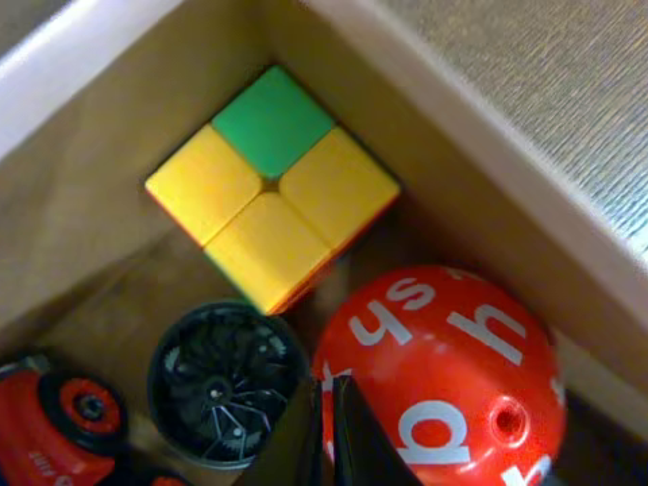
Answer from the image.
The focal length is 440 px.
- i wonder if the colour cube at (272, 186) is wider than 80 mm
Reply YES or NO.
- NO.
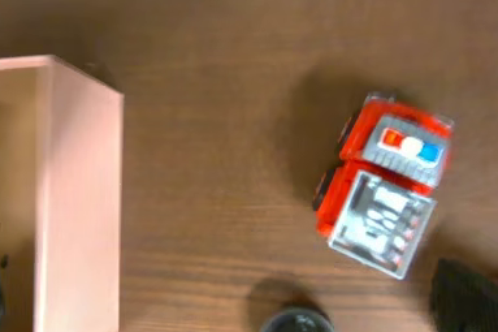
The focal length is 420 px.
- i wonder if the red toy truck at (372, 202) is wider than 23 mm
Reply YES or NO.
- YES.
